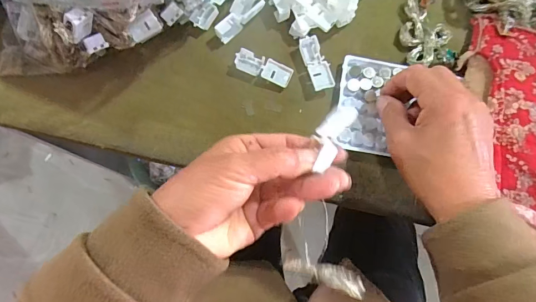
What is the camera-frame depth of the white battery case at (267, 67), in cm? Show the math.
Edge pixels: (235, 55), (291, 77)
Real size across the line of sight: about 5.7 cm
Apparent size = sqrt((291 - 235)^2 + (77 - 55)^2) = 60 px
Focal length: about 360 px
Depth = focal length * real size / apparent size = 360 * 5.7 / 60 = 34.2 cm
